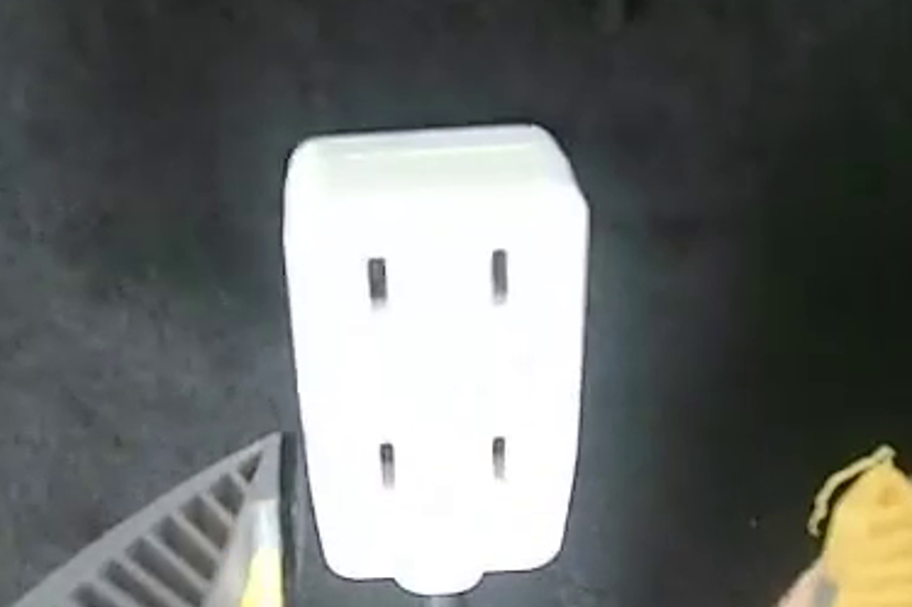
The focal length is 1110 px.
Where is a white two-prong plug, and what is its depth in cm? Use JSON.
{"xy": [432, 242], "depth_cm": 11.2}
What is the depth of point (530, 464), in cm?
12.4
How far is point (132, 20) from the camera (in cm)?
12.0
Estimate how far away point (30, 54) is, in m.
0.12
